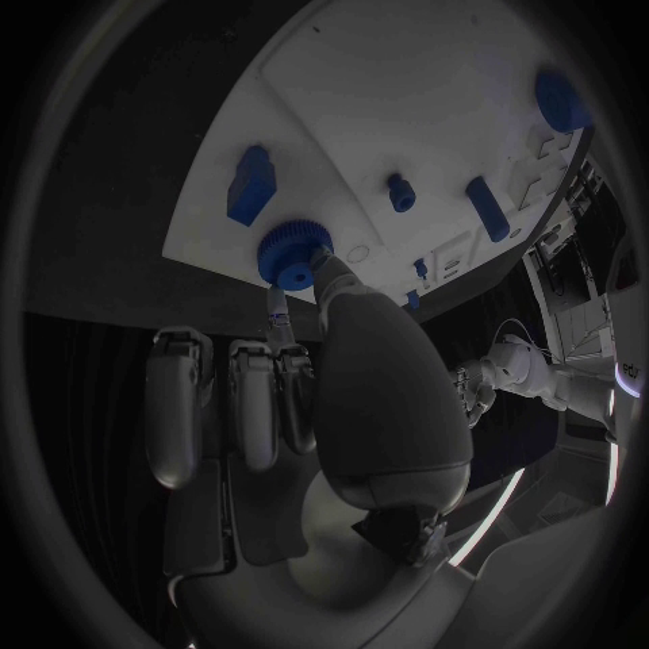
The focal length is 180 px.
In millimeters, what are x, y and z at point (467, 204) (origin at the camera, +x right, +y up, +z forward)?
(121, 79, 108)

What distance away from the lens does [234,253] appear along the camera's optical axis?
125 mm

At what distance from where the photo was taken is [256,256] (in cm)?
13.5

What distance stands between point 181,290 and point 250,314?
96 millimetres

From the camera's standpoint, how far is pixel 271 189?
65mm

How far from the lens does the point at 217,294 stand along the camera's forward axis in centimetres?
17.0

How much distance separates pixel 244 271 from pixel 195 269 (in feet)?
0.144

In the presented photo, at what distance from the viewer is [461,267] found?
0.795ft

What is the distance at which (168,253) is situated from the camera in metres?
0.098

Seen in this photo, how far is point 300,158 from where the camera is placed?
0.258ft

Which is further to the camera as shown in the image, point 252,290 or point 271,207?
point 252,290

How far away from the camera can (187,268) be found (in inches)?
4.94

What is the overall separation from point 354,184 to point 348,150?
0.062 feet

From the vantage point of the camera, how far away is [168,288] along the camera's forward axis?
135 millimetres

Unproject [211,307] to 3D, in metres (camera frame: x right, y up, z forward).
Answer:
(-0.127, 0.015, 0.188)

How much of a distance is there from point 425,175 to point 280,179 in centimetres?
8.5

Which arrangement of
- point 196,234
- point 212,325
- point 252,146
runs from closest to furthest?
point 252,146
point 196,234
point 212,325

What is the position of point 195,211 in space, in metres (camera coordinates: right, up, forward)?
(-0.073, 0.053, 0.084)

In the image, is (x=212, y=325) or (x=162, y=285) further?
(x=212, y=325)

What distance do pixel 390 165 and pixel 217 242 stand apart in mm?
115

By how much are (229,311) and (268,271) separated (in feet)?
0.349

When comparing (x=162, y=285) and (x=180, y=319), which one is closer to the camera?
(x=162, y=285)

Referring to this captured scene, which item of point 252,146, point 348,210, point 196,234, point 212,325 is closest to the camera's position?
point 252,146
